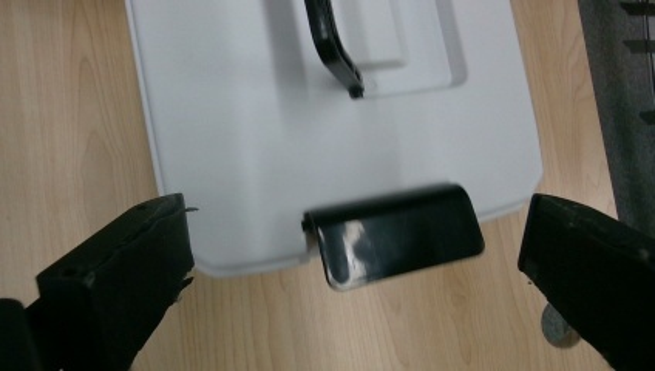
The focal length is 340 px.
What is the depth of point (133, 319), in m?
0.066
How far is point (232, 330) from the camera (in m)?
0.266
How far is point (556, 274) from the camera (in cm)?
7.8
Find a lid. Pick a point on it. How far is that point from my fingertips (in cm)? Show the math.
Where the fingertips would meet: at (353, 204), depth ~ 11.2 cm
Lid: at (255, 139), depth ~ 13.9 cm
Forward = object depth - fingertip depth = 13.9 - 11.2 = 2.7 cm
Right of the fingertips ~ -3.8 cm
Down from the fingertips ~ -2.5 cm
Straight-line distance = sqrt(forward**2 + right**2 + down**2) = sqrt(2.7**2 + (-3.8)**2 + (-2.5)**2) = 5.3 cm
